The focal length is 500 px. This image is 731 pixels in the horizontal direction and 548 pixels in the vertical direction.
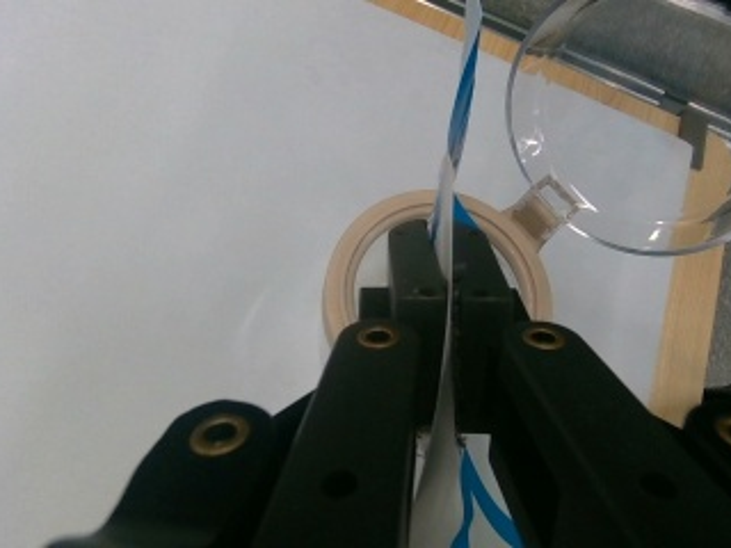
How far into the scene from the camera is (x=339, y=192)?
27.6cm

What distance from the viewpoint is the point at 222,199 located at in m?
0.267

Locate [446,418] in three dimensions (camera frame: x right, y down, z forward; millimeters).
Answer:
(15, 27, 90)

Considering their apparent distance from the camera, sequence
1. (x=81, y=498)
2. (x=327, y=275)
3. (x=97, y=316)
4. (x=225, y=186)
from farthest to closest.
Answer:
(x=225, y=186) > (x=97, y=316) > (x=81, y=498) > (x=327, y=275)

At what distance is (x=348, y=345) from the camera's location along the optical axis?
3.04 inches

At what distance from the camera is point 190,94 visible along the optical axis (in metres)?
0.284

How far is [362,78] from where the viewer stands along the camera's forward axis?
0.300m

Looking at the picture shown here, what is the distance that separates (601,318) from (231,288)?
0.665ft

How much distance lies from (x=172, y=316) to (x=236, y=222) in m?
0.057

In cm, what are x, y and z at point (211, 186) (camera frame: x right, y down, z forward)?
(-8.2, -4.7, 26.9)

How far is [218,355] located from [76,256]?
85 millimetres

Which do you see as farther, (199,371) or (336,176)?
(336,176)

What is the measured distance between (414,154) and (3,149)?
21.5cm

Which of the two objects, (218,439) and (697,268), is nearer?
(218,439)

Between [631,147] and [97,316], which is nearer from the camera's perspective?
[97,316]

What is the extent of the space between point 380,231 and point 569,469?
0.408 ft

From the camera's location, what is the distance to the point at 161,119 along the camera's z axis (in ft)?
0.909

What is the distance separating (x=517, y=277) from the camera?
17.6cm

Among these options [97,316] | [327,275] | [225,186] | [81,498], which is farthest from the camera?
[225,186]

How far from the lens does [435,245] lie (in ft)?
0.357

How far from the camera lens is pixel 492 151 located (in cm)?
29.6

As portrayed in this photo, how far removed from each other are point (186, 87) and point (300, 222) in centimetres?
10.3

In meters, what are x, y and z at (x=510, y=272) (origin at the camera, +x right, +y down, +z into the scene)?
(0.053, 0.000, 0.178)
